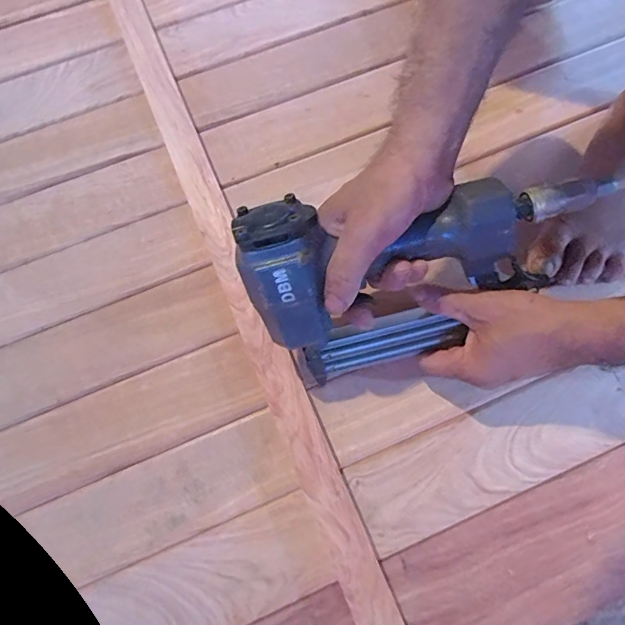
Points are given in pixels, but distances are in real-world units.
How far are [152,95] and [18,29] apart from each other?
21.1 centimetres

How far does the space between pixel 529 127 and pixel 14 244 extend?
565 mm

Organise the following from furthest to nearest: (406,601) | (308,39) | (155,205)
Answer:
(308,39) → (155,205) → (406,601)

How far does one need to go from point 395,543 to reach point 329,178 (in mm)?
358

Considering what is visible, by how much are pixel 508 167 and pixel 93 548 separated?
1.778ft

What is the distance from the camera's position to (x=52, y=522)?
386mm

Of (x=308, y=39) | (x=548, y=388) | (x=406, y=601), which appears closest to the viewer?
(x=406, y=601)

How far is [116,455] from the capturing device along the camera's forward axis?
404 mm

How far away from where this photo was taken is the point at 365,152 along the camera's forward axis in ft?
1.580

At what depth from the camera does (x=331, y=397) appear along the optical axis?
41.9cm

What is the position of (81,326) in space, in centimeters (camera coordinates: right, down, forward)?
(-22.5, 1.3, 43.6)

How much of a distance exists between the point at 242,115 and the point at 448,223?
0.988 ft

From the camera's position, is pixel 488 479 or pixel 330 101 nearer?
pixel 488 479

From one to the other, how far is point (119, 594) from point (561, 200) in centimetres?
46.7

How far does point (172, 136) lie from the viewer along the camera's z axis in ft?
1.535

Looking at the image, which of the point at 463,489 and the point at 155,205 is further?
the point at 155,205

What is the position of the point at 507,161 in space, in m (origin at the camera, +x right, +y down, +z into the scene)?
(0.212, -0.165, 0.481)

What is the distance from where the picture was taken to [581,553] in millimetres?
380

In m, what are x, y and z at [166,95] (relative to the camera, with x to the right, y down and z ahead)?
(-0.160, -0.237, 0.481)

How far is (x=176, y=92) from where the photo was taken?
48.6cm

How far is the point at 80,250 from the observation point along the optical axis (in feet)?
1.499

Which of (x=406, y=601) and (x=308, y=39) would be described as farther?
(x=308, y=39)

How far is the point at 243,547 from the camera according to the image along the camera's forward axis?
383 millimetres
